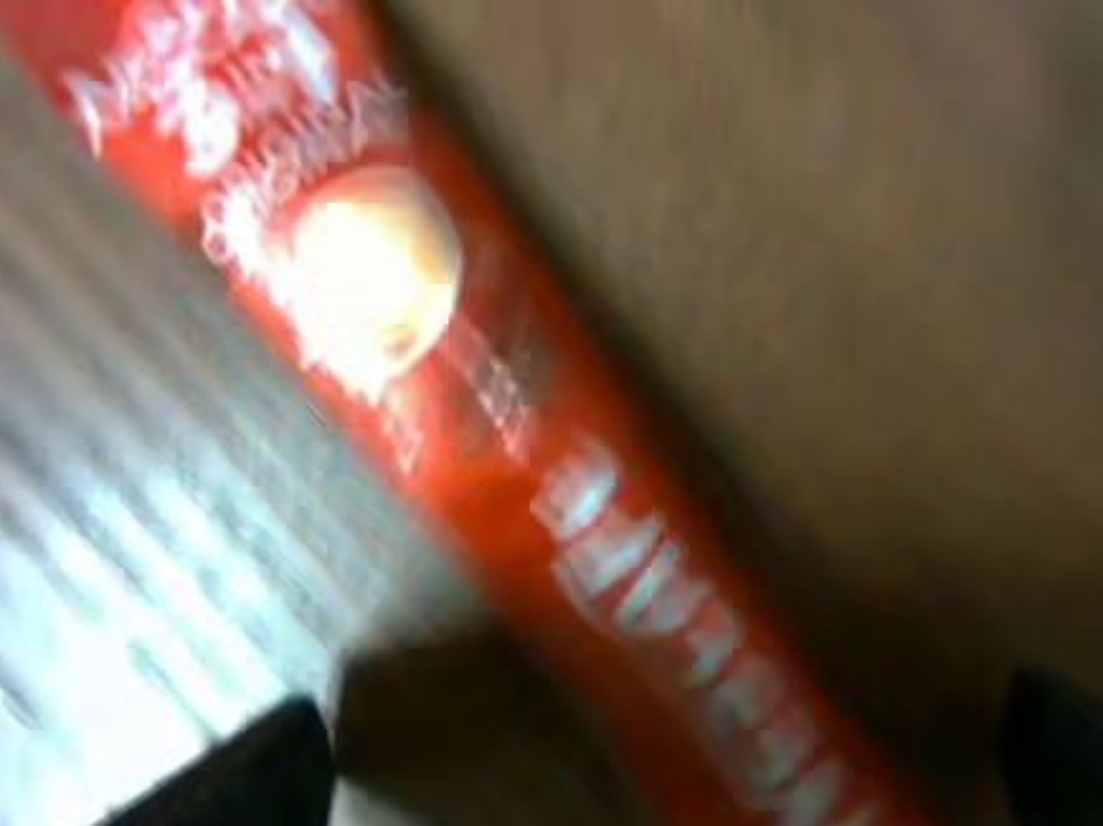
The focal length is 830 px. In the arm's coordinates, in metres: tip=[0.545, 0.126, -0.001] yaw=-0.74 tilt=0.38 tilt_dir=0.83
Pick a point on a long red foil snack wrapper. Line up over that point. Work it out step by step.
Long red foil snack wrapper: at (242, 110)
Where the gripper would land: (642, 754)
Gap right in the picture ~ -0.041 m
Gap up in the picture ~ 0.070 m
Picture right, in the arm's axes = (cos(yaw), sin(yaw)) = (cos(-0.74), sin(-0.74)) = (0.738, -0.674)
Picture up, in the arm's axes = (-sin(yaw), cos(yaw)) = (0.674, 0.738)
Move = gap right * picture right + gap up * picture up = -0.041 * (0.738, -0.674) + 0.070 * (0.674, 0.738) = (0.017, 0.079) m
New position = tip + move = (0.545, 0.126) + (0.017, 0.079) = (0.562, 0.205) m
Length of the move = sqrt(0.017**2 + 0.079**2) = 0.081 m
Lined up to begin with (within 0.02 m)? 0.081 >= 0.02, so no
